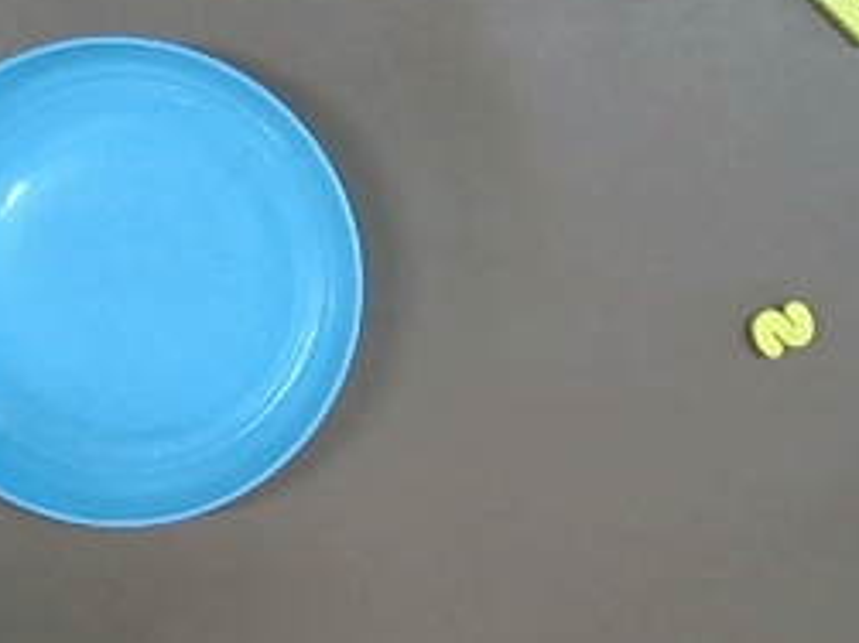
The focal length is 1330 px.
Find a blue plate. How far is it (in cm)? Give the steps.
Pixel: (114, 230)
Opposite edges: (116, 39), (116, 525)
Span in pixels = 525 − 39 = 486 px
Actual span ≈ 19.7 cm
Depth = focal length × actual span ÷ span in pixels = 1330 × 19.7 ÷ 486 = 53.9 cm
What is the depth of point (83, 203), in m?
0.548
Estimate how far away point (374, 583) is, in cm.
56.5
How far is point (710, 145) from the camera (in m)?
0.552
